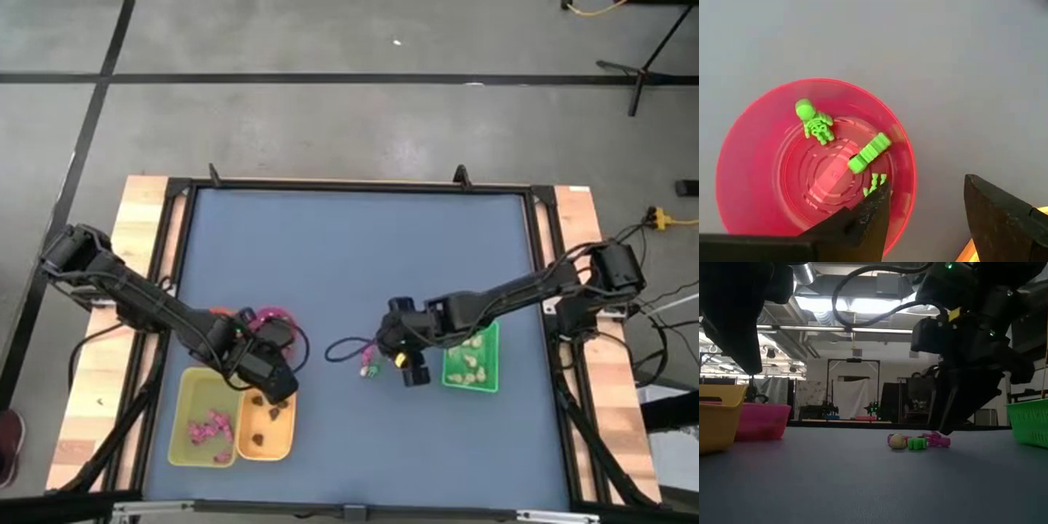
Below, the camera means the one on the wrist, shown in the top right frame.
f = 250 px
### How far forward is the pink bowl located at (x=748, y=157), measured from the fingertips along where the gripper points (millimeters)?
About 52 millimeters.

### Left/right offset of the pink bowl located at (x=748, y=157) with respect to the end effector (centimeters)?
Left: 10.7 centimeters.

